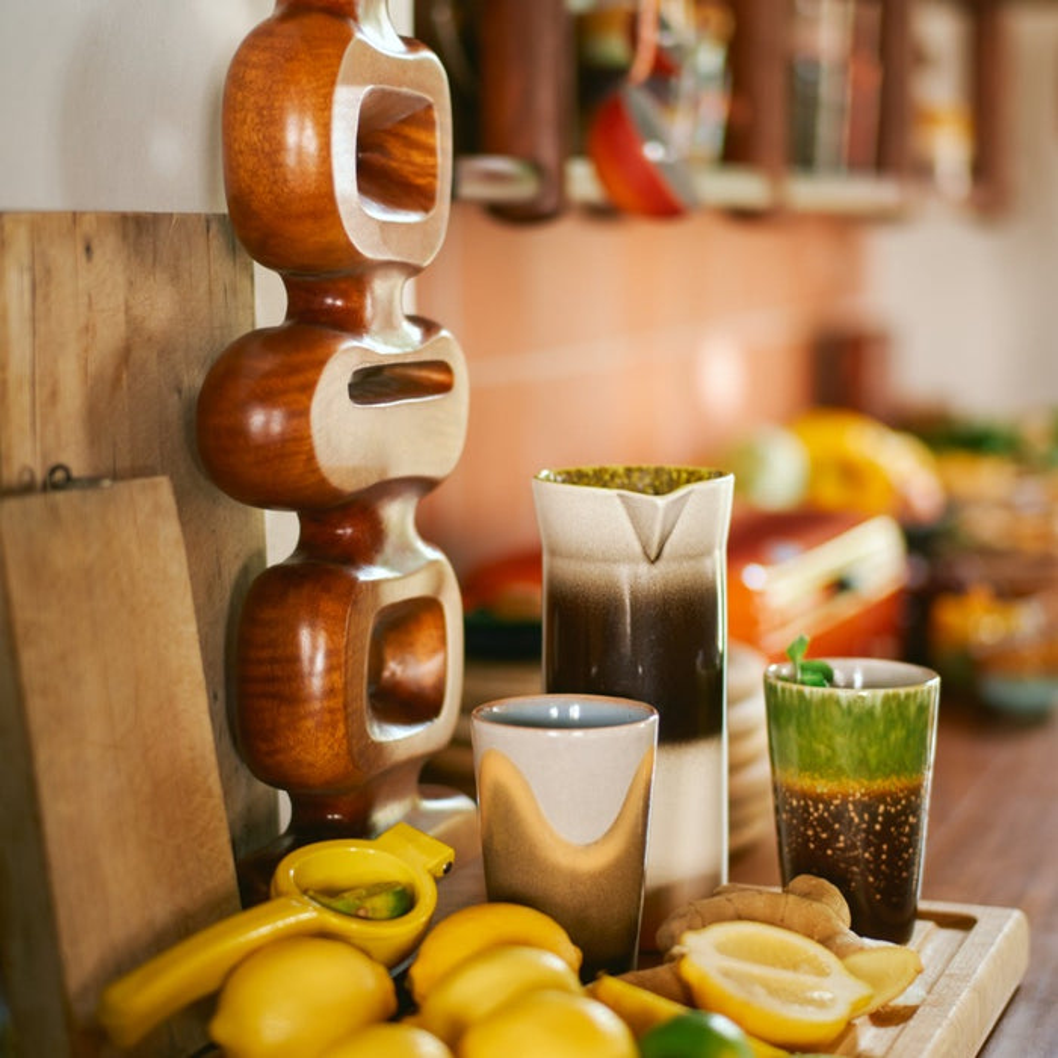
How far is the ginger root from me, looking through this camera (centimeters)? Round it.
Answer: 103
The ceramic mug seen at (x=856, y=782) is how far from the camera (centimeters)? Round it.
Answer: 107
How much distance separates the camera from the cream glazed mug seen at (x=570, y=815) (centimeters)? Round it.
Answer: 101
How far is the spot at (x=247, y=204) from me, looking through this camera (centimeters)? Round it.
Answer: 104
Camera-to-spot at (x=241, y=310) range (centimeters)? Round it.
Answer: 111
